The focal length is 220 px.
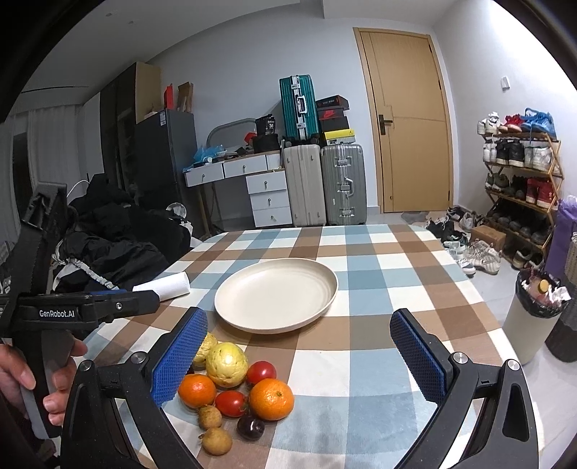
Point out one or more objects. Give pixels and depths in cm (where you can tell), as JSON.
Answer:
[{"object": "plate", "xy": [276, 299], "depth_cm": 37.0}, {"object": "bin", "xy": [530, 318]}, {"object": "shoe rack", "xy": [519, 180]}]

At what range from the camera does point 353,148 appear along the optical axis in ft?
6.146

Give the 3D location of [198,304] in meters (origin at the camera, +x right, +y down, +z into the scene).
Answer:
(-0.191, 0.105, 0.383)

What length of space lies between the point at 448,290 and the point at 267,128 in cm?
225.9

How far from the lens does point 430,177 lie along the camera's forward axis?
2460mm

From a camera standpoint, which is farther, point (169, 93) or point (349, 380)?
point (169, 93)

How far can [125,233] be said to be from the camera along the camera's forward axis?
67.4 centimetres

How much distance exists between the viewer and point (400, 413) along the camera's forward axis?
156 mm

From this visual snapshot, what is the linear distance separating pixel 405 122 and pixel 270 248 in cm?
273.9

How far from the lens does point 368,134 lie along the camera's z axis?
239.2 cm

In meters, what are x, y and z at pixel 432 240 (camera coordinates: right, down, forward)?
(0.352, -0.022, 0.508)

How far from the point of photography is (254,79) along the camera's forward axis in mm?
2229

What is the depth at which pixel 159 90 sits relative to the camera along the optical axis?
2177mm

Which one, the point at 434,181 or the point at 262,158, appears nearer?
the point at 262,158

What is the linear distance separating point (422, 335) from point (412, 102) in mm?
3188

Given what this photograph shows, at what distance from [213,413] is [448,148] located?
3376mm

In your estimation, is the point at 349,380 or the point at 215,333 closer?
the point at 349,380

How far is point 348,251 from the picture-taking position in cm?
51.8
